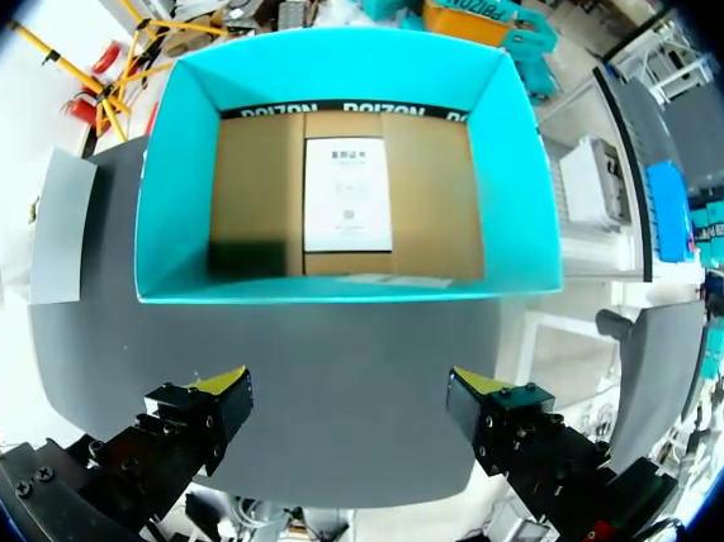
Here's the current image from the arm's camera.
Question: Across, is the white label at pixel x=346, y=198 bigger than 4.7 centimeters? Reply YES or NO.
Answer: YES

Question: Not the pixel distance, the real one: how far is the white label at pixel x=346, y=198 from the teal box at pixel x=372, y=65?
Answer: Roughly 18.1 centimeters

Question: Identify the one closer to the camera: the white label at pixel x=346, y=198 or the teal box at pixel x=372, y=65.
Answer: The teal box

